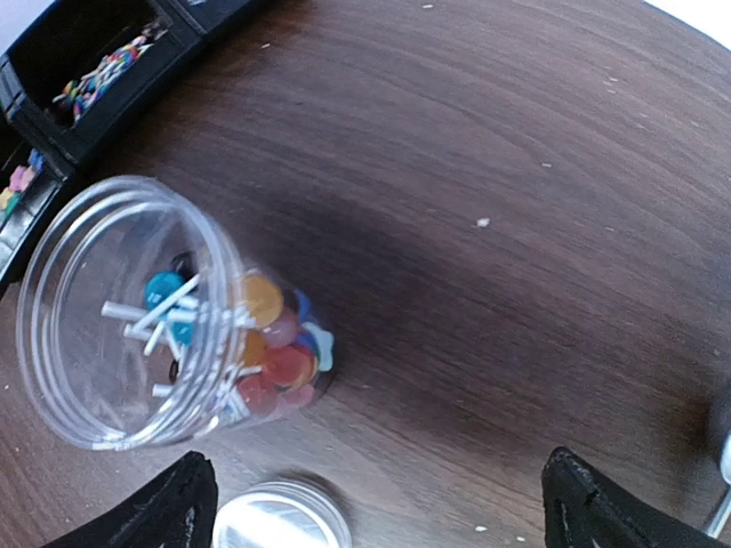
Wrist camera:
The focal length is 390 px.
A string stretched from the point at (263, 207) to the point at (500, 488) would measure 18.9 cm.
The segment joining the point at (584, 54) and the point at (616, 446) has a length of 25.2 cm.
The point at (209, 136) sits 22.5 cm from the camera.
